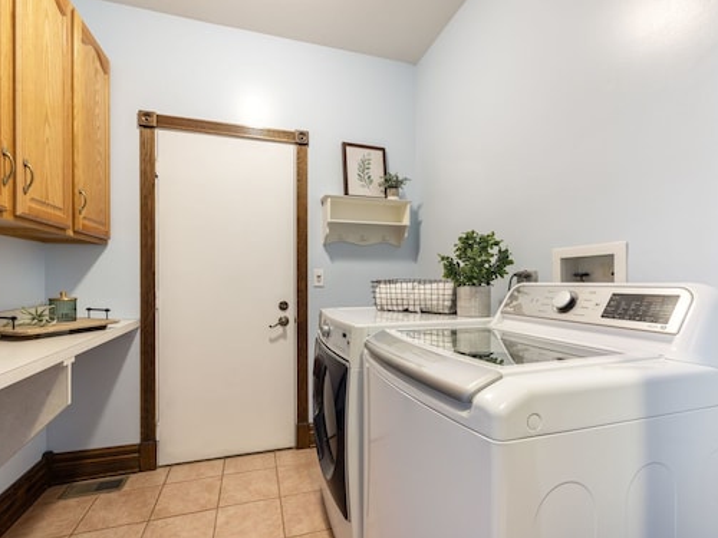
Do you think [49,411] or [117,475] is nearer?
[49,411]

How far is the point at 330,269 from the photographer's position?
2518mm

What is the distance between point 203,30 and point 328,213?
134 cm

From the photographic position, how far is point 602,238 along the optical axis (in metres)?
1.24

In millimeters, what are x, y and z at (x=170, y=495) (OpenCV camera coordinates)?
(-974, 1176, 1871)

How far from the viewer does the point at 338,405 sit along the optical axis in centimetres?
130

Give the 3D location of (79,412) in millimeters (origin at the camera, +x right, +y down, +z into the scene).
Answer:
(-1578, 817, 2079)

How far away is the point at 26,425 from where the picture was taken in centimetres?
130

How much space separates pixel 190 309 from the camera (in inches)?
88.9

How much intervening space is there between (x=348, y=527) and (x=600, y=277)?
4.07ft

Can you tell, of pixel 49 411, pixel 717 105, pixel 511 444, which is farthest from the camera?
pixel 49 411

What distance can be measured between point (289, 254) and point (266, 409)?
1013 millimetres

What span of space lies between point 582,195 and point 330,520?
1.63 m

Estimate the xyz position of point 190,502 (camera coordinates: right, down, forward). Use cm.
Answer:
(-84, 117, 181)

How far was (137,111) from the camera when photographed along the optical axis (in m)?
2.22

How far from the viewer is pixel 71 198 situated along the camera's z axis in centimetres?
169

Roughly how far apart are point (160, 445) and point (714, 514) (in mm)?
2457

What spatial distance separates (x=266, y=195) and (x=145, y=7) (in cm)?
124

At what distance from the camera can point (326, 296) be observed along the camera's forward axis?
250 centimetres

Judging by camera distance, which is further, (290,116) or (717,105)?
(290,116)

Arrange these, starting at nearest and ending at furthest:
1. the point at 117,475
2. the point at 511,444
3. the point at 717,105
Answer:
the point at 511,444 → the point at 717,105 → the point at 117,475

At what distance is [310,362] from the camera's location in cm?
242
